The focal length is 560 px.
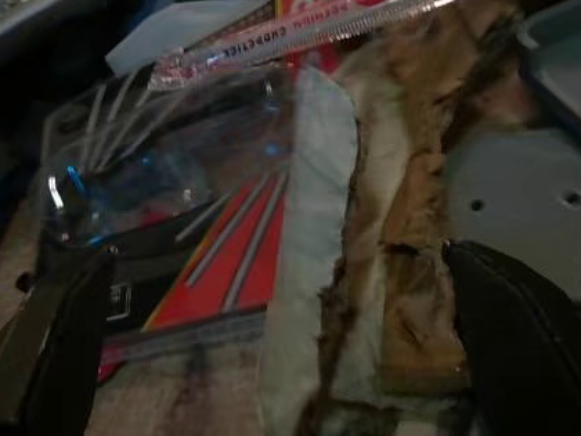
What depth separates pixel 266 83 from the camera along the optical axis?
17.3cm

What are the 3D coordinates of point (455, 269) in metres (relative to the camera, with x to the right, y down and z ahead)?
(0.030, 0.009, 0.107)

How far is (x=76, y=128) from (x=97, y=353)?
13.4 centimetres

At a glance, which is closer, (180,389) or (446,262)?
(446,262)

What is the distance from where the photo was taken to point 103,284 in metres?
0.098

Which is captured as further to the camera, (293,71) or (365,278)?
(293,71)

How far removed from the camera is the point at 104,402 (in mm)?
163

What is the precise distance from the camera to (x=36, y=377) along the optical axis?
0.069 metres

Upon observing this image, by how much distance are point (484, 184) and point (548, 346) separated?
0.187 feet

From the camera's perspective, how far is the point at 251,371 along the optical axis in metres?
0.143

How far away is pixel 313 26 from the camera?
16.2cm

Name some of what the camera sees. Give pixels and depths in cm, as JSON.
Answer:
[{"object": "crumpled wrapper", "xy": [378, 271], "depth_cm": 11.0}]

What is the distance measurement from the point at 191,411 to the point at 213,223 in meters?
0.052

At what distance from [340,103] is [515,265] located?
0.053m

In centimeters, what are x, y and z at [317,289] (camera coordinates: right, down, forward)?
(0.5, 1.3, 10.6)

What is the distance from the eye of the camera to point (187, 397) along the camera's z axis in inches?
5.86

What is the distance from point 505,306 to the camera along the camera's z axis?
0.293 ft
